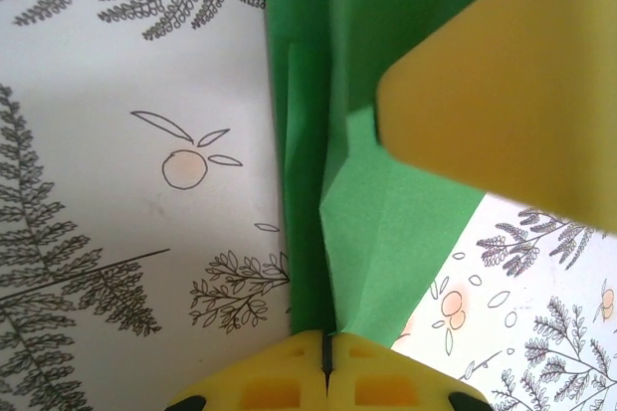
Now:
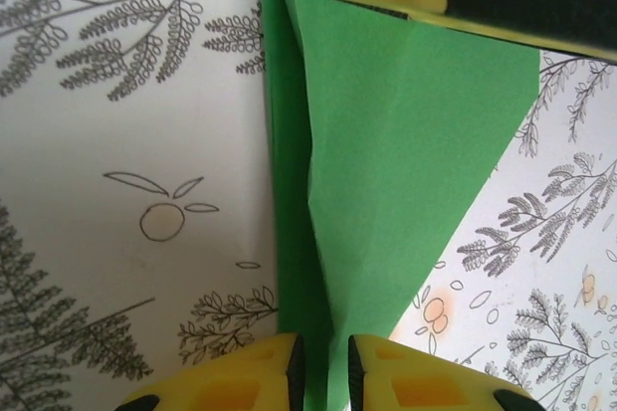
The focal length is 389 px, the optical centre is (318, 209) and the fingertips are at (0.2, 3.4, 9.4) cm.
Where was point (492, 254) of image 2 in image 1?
[511, 252]
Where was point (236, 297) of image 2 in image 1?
[252, 259]
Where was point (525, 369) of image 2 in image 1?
[543, 383]
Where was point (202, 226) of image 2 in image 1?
[224, 180]
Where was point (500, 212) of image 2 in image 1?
[520, 209]
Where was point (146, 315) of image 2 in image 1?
[160, 267]
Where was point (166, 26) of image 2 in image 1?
out of view
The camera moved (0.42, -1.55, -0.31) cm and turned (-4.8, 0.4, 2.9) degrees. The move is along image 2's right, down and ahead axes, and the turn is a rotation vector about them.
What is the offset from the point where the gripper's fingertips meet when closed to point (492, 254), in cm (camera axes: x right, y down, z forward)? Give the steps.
Same point in image 1: (511, 252)
Lens distortion: small
Without the rotation = (511, 252) rotated by (4.8, -0.4, -2.9) degrees = (508, 210)
Disparity in y = 210 - 254 = -44 px
Pixels from centre = 210 - 209 = 1 px
Depth = (focal length * move down - pixels from centre * move ahead) / disparity = (389 * (-1.55) - 1 * (-0.31)) / (-44) = (-602.95 - (-0.31)) / (-44) = -602.64 / (-44) = 13.7 cm
Right of the camera = (x - centre x) * depth / focal length = (492 - 318) * 13.7 / 389 = 6.1 cm
Down from the camera = (y - centre y) * depth / focal length = (254 - 209) * 13.7 / 389 = 1.6 cm
From the fingertips = (right, down, depth) - fingertips = (6.1, 1.6, 13.7) - (0.2, 3.4, 9.4) = (5.9, -1.8, 4.3) cm
Would the fingertips close on that exact spot? no
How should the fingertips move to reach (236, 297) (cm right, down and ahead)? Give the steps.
Same point in image 1: (252, 259)
Lens distortion: small
Without the rotation = (252, 259) rotated by (4.8, -0.4, -2.9) degrees = (251, 230)
Disparity in y = 230 - 297 = -67 px
Pixels from centre = 230 - 209 = 21 px
Depth = (focal length * move down - pixels from centre * move ahead) / disparity = (389 * (-1.55) - 21 * (-0.31)) / (-67) = (-602.95 - (-6.51)) / (-67) = -596.44 / (-67) = 8.9 cm
Right of the camera = (x - centre x) * depth / focal length = (236 - 318) * 8.9 / 389 = -1.9 cm
Down from the camera = (y - centre y) * depth / focal length = (297 - 209) * 8.9 / 389 = 2.0 cm
From the fingertips = (right, down, depth) - fingertips = (-1.9, 2.0, 8.9) - (0.2, 3.4, 9.4) = (-2.1, -1.4, -0.5) cm
Would the fingertips close on that exact spot? maybe
